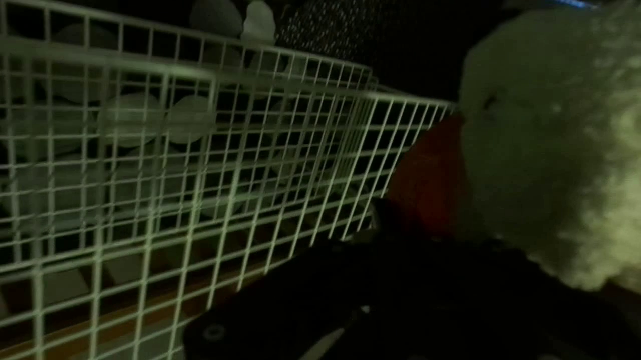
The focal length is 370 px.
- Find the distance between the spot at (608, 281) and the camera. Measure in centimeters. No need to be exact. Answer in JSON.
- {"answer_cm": 10}
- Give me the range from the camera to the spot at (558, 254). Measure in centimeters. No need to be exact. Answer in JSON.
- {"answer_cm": 9}
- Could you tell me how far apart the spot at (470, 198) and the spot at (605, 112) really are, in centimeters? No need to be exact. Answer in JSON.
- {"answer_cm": 4}
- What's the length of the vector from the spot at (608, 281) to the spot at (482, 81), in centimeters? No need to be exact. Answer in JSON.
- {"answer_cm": 6}
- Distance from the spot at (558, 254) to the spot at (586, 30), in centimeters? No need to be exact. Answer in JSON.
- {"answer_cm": 5}
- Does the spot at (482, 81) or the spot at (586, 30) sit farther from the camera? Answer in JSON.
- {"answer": "spot at (482, 81)"}
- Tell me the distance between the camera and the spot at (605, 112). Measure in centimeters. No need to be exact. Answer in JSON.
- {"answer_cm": 8}
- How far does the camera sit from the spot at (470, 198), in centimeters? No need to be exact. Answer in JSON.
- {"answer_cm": 11}
